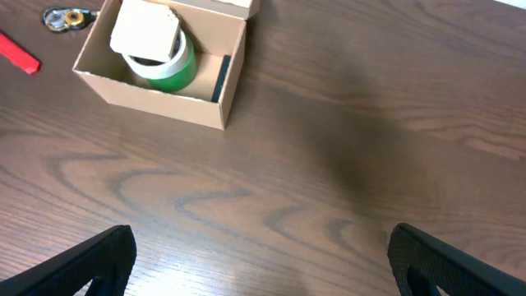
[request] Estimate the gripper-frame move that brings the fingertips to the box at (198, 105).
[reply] The gripper should go 3.2 in to the left, 0.9 in down and 10.4 in forward.
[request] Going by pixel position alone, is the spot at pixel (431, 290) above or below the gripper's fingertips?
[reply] In the picture, the spot at pixel (431, 290) is below the gripper's fingertips.
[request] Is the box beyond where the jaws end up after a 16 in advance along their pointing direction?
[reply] no
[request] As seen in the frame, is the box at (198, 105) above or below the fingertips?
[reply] In the frame, the box at (198, 105) is above the fingertips.
